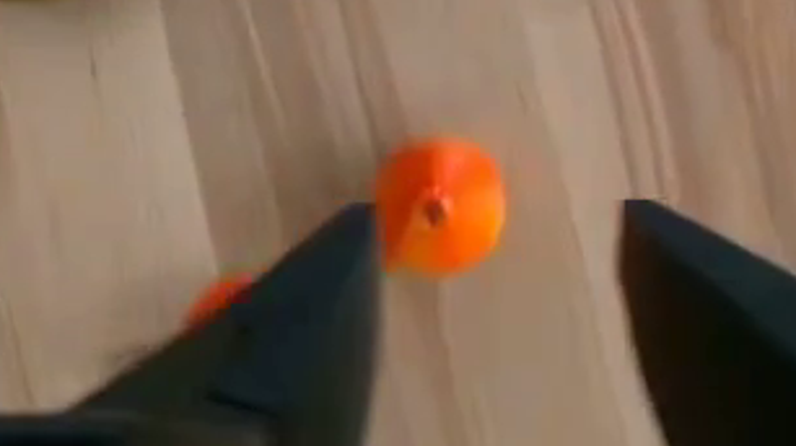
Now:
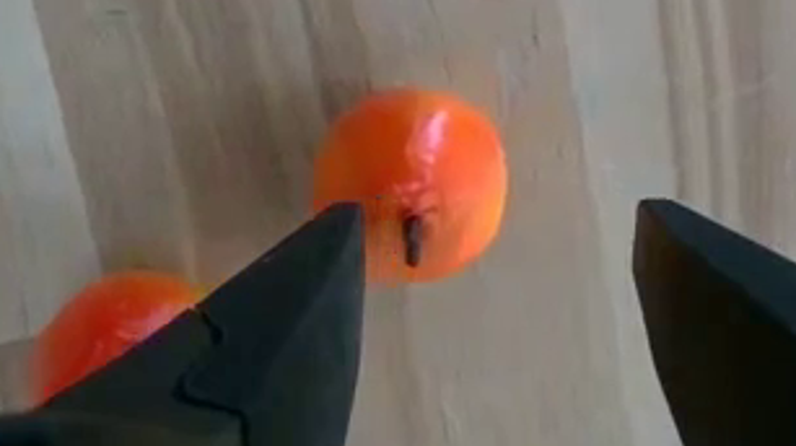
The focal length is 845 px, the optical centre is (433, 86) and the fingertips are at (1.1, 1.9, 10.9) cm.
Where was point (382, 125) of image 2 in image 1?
[416, 160]
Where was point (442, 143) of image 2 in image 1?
[457, 170]
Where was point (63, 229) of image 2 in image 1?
[194, 251]
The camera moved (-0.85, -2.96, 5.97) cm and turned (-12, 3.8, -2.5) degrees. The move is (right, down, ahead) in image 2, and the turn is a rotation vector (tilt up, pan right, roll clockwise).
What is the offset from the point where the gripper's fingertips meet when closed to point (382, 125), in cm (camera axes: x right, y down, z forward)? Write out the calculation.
In image 1: (416, 160)
Lens distortion: small
Without the rotation = (416, 160) rotated by (12, -3.8, 2.5) degrees = (360, -20)
Disparity in y = -20 − 125 = -145 px
Pixels from centre = -20 − 86 = -106 px
Depth = (focal length × move down − pixels from centre × move ahead) / disparity = (845 × (-2.96) − (-106) × 5.97) / (-145) = (-2501.2 − (-632.82)) / (-145) = -1868.38 / (-145) = 12.9 cm
Right of the camera = (x − centre x) × depth / focal length = (382 − 433) × 12.9 / 845 = -0.8 cm
Down from the camera = (y − centre y) × depth / focal length = (125 − 86) × 12.9 / 845 = 0.6 cm
From the fingertips = (right, down, depth) − fingertips = (-0.8, 0.6, 12.9) − (1.1, 1.9, 10.9) = (-1.9, -1.3, 2.0) cm
Would closing now pinch that exact spot? no
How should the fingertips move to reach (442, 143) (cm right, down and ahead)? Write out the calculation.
In image 1: (457, 170)
Lens distortion: small
Without the rotation = (457, 170) rotated by (12, -3.8, 2.5) degrees = (401, -8)
Disparity in y = -8 − 143 = -151 px
Pixels from centre = -8 − 86 = -94 px
Depth = (focal length × move down − pixels from centre × move ahead) / disparity = (845 × (-2.96) − (-94) × 5.97) / (-151) = (-2501.2 − (-561.18)) / (-151) = -1940.02 / (-151) = 12.8 cm
Right of the camera = (x − centre x) × depth / focal length = (442 − 433) × 12.8 / 845 = 0.1 cm
Down from the camera = (y − centre y) × depth / focal length = (143 − 86) × 12.8 / 845 = 0.9 cm
From the fingertips = (right, down, depth) − fingertips = (0.1, 0.9, 12.8) − (1.1, 1.9, 10.9) = (-1.0, -1.0, 1.9) cm
Would closing now pinch that exact spot? no
